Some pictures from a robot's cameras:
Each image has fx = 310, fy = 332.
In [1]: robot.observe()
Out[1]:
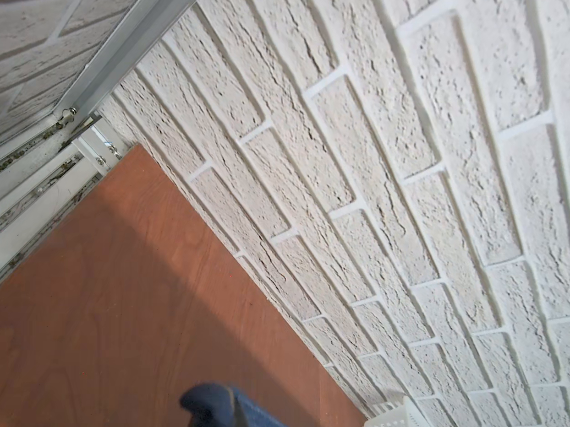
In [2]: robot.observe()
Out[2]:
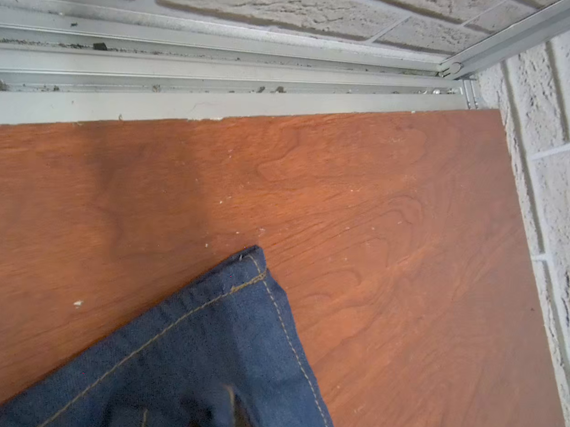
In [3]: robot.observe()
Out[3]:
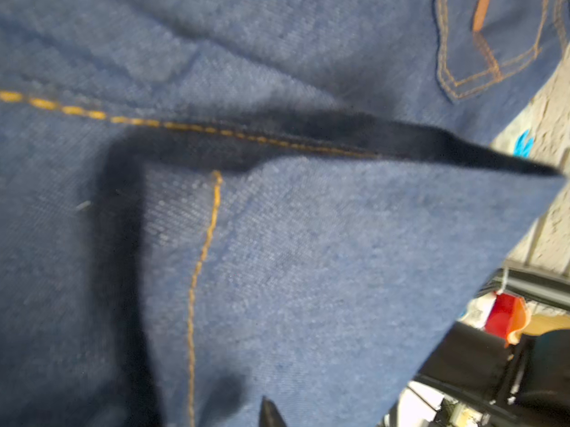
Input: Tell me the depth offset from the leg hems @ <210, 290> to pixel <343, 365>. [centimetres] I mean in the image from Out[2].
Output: 7.5 cm
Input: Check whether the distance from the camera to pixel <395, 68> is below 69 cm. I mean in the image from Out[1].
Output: yes
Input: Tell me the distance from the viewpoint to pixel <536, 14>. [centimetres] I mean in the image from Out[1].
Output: 32.7 cm
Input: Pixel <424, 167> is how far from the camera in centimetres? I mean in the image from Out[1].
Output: 40.9 cm
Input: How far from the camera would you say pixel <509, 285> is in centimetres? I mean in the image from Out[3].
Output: 61.0 cm
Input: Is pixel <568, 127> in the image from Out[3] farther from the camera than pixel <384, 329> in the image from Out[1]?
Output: no
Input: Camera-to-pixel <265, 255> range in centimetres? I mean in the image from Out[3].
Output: 7.7 cm
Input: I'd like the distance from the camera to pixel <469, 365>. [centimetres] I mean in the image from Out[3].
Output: 27.3 cm
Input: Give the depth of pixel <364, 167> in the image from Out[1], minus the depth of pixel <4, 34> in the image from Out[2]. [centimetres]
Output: 26.7 cm
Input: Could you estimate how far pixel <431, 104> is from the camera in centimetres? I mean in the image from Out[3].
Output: 17.7 cm
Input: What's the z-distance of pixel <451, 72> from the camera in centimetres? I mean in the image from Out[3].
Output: 18.2 cm
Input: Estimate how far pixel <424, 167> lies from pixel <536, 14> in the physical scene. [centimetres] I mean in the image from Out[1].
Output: 14.4 cm
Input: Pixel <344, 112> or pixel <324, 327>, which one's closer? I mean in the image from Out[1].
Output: pixel <344, 112>
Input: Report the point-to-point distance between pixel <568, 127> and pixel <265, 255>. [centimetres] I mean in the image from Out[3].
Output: 56.4 cm
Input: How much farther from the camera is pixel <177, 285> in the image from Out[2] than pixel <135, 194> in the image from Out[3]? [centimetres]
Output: 8.2 cm
